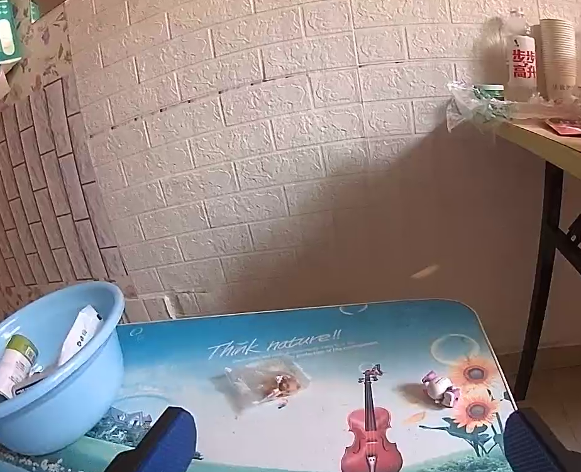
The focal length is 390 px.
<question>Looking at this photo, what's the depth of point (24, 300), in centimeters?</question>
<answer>117.4 cm.</answer>
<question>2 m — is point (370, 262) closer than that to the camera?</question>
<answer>Yes.</answer>
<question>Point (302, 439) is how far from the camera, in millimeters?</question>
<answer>277 mm.</answer>
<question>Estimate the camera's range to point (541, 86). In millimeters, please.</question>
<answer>614 mm.</answer>
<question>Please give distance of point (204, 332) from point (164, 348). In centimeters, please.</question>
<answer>5.6 cm.</answer>
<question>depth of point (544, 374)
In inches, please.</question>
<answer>34.6 in.</answer>
